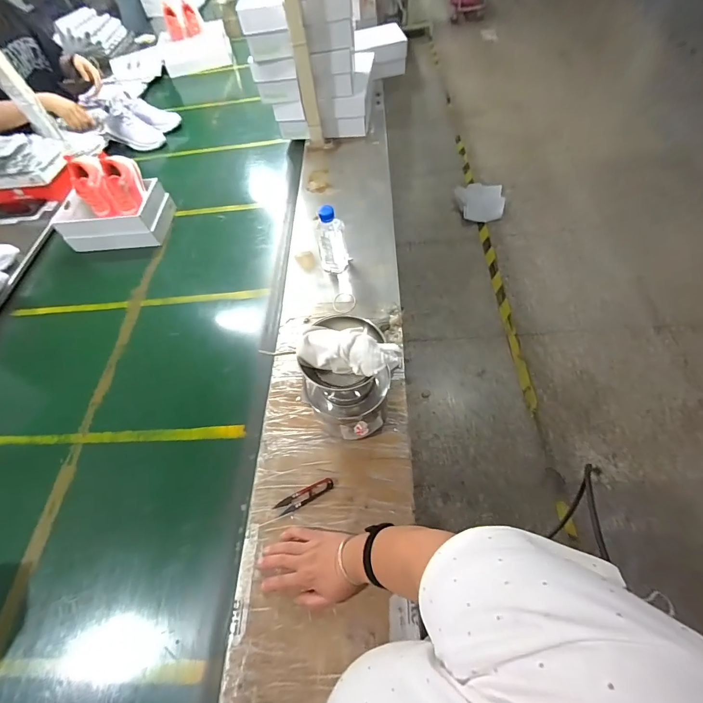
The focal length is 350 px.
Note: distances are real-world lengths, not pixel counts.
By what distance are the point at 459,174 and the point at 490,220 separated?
23.21 inches

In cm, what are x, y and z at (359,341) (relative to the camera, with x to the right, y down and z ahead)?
(1.1, -1.4, 47.8)

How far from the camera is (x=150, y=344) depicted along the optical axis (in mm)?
829

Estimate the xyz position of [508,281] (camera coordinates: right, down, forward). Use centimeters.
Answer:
(79.2, -35.4, 179.0)

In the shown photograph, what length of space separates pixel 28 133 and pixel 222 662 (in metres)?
1.55

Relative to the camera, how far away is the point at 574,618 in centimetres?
15.9

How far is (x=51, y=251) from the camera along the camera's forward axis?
40.79 inches

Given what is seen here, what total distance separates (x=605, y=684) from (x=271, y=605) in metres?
0.49

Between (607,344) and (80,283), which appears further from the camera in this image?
(607,344)

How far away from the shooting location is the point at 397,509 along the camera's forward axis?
1.858 ft

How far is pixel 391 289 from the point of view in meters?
0.81

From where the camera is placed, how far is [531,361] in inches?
59.88

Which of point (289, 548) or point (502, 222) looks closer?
point (289, 548)

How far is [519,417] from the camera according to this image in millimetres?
1402

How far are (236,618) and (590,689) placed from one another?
1.706 ft

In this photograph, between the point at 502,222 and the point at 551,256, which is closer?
the point at 551,256

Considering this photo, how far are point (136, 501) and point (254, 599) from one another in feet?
0.91

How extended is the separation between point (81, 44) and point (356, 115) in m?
1.71

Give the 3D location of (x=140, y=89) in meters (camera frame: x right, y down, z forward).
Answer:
(-0.959, -1.191, 1.609)

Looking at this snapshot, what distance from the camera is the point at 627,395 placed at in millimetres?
1396

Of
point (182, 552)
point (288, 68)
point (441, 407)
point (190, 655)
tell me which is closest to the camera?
point (190, 655)

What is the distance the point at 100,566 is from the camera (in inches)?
22.89

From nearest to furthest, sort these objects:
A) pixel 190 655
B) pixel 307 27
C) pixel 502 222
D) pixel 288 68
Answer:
pixel 190 655 → pixel 307 27 → pixel 288 68 → pixel 502 222
